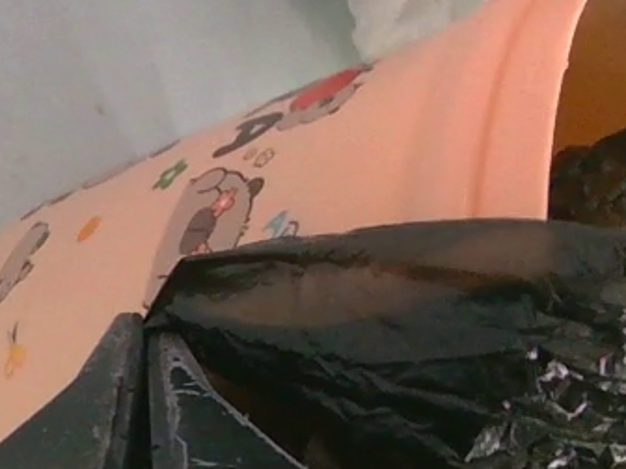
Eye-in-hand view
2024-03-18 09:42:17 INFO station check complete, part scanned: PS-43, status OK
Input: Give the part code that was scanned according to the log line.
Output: PS-43
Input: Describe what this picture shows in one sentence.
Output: A dark gripper is pinching a black plastic bag beside a peach-coloured container decorated with cartoon animals, with a pale surface behind it.
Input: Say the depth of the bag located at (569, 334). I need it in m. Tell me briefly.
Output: Depth: 0.131m.
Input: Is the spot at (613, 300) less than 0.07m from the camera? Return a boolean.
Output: False
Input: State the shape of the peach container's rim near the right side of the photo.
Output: The visible part of the rim is a gently curved edge.
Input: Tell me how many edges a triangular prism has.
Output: A triangular prism has nine edges.
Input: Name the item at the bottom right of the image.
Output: A black plastic bag
